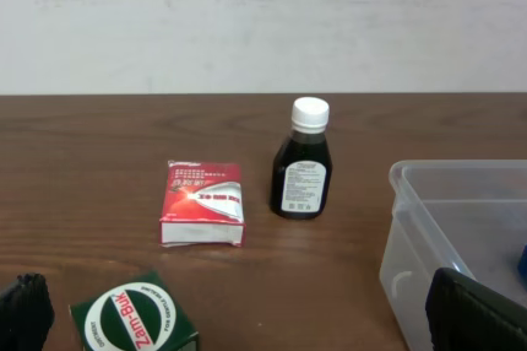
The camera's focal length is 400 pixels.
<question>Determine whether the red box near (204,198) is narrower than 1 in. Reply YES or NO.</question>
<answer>NO</answer>
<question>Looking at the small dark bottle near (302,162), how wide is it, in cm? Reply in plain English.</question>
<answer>The true width of the small dark bottle near (302,162) is 4.6 cm.</answer>
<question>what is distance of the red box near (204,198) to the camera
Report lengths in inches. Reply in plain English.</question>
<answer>The red box near (204,198) lies at roughly 13.5 in from the camera.</answer>
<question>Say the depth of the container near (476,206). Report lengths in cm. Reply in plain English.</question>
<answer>The container near (476,206) is at a depth of 28.5 cm.</answer>
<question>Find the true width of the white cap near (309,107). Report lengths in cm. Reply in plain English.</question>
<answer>A gripper closing on the white cap near (309,107) needs an opening of about 2.9 cm.</answer>
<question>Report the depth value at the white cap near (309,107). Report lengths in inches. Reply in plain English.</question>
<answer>In camera coordinates, the white cap near (309,107) has a depth of 12.9 in.</answer>
